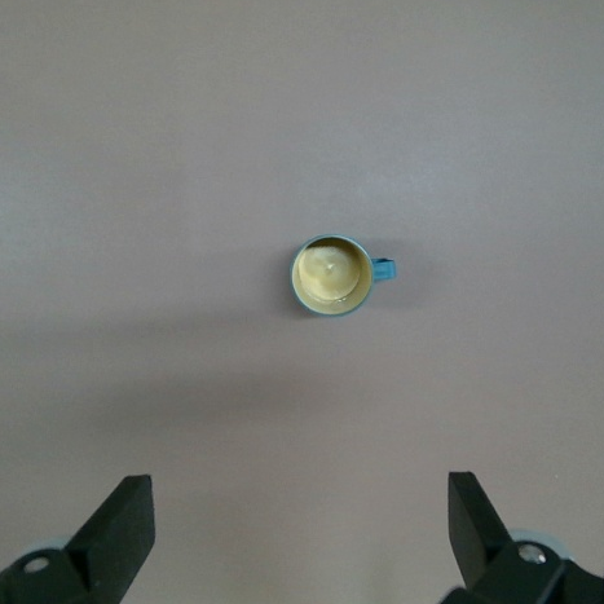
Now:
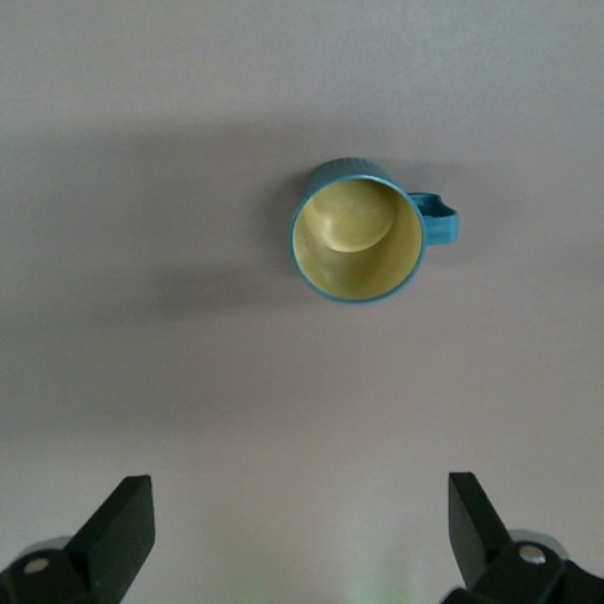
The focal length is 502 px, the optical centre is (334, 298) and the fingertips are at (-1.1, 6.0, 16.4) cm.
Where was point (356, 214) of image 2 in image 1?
[333, 274]
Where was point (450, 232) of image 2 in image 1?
[390, 271]
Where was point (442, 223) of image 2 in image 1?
[385, 265]
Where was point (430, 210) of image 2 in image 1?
[377, 260]
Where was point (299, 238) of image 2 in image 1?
[295, 282]
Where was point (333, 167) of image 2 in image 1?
[316, 239]
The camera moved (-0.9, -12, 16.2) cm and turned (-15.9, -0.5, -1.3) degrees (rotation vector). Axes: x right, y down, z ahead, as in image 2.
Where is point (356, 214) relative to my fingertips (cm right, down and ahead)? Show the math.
Same point in image 1: (333, 274)
Lens distortion: small
Without the rotation = (333, 274) rotated by (15.9, 0.5, 1.3) degrees = (340, 129)
Parallax in y = 129 - 214 = -85 px
Pixels from centre = 129 - 298 = -169 px
Depth = (focal length × move down - pixels from centre × move ahead) / parallax = (502 × (-12) - (-169) × 16.2) / (-85) = (-6024 - (-2737.8)) / (-85) = -3286.2 / (-85) = 38.7 cm
Right of the camera = (x - centre x) × depth / focal length = (356 - 334) × 38.7 / 502 = 1.7 cm
Down from the camera = (y - centre y) × depth / focal length = (214 - 298) × 38.7 / 502 = -6.5 cm
From the fingertips = (right, down, depth) - fingertips = (1.7, -6.5, 38.7) - (-1.1, 6.0, 16.4) = (2.8, -12.5, 22.3) cm
Between the fingers? no
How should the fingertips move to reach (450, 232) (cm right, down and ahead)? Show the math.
Same point in image 1: (390, 271)
Lens distortion: small
Without the rotation = (390, 271) rotated by (15.9, 0.5, 1.3) degrees = (400, 127)
Parallax in y = 127 - 232 = -105 px
Pixels from centre = 127 - 298 = -171 px
Depth = (focal length × move down - pixels from centre × move ahead) / parallax = (502 × (-12) - (-171) × 16.2) / (-105) = (-6024 - (-2770.2)) / (-105) = -3253.8 / (-105) = 31.0 cm
Right of the camera = (x - centre x) × depth / focal length = (450 - 334) × 31.0 / 502 = 7.2 cm
Down from the camera = (y - centre y) × depth / focal length = (232 - 298) × 31.0 / 502 = -4.1 cm
From the fingertips = (right, down, depth) - fingertips = (7.2, -4.1, 31.0) - (-1.1, 6.0, 16.4) = (8.3, -10.1, 14.6) cm
Between the fingers? no
